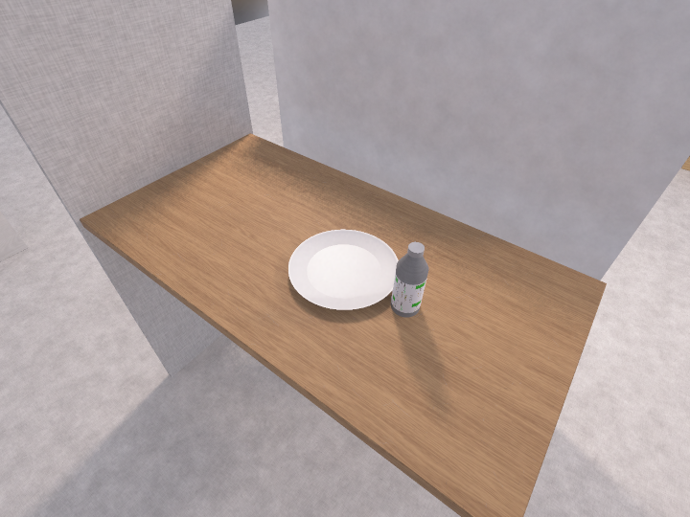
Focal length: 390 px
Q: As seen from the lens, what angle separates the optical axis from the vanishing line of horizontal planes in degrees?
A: Approximately 45°.
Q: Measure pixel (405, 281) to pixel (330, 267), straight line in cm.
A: Approximately 23 centimeters.
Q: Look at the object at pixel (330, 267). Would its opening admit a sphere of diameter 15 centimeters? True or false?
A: True.
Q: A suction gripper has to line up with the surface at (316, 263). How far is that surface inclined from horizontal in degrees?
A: Approximately 0°.
